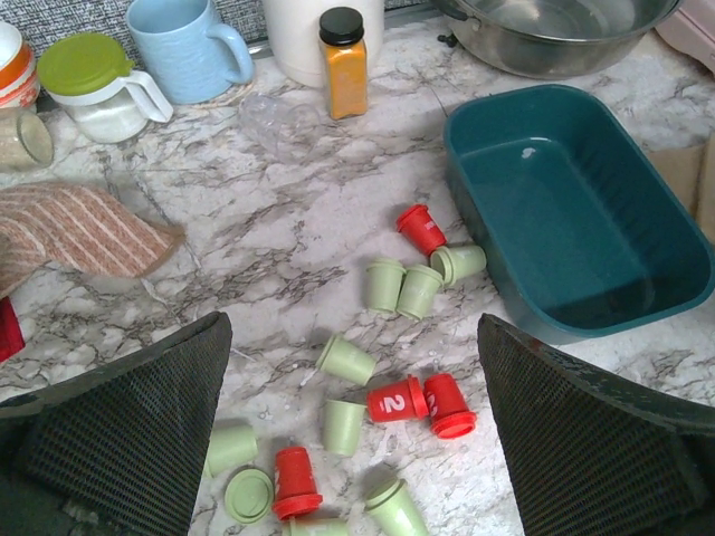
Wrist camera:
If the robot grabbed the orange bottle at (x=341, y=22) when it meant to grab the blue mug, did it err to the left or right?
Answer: right
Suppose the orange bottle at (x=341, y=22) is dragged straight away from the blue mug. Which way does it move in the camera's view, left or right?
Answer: right
